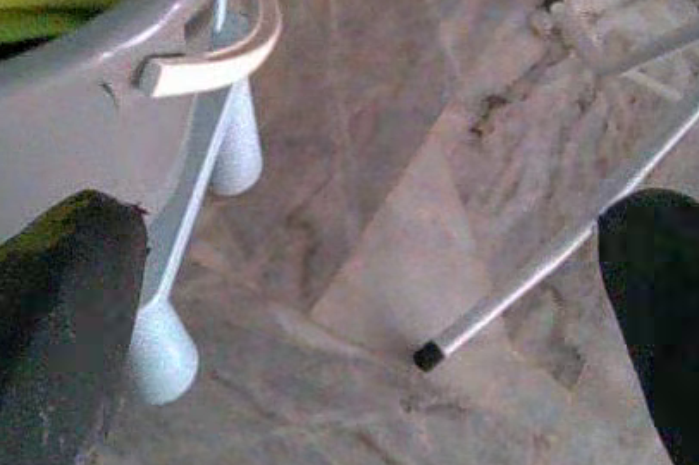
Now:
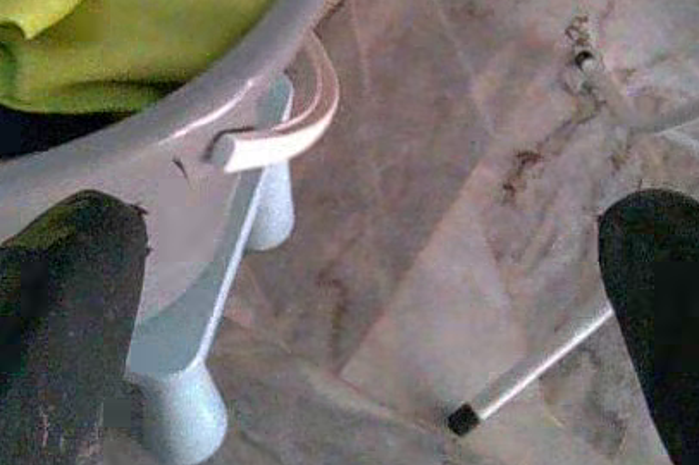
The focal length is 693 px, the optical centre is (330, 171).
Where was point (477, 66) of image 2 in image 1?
[446, 10]
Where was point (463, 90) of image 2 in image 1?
[432, 34]
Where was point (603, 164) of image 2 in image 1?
[570, 107]
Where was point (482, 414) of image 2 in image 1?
[447, 349]
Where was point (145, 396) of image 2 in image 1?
hidden
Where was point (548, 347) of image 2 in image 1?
[511, 284]
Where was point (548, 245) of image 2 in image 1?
[514, 187]
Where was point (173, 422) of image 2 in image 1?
[142, 361]
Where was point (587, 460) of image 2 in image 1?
[548, 391]
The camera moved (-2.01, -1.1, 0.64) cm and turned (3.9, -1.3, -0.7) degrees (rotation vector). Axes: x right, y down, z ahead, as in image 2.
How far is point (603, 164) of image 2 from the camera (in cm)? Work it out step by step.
Same point in image 1: (570, 107)
Lens distortion: small
Without the rotation = (570, 107) rotated by (-3.9, 1.3, 0.7) degrees = (587, 157)
Disparity in x = 587 - 603 = -16 px
Pixels from centre = 587 - 330 = 257 px
Depth = (focal length * move right - pixels from centre * move ahead) / disparity = (693 * (-2.01) - 257 * 0.64) / (-16) = (-1392.93 - 164.48) / (-16) = -1557.41 / (-16) = 97.3 cm
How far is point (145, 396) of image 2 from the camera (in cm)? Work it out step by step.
Same point in image 1: hidden, so can't triangulate
Estimated depth: about 65.3 cm
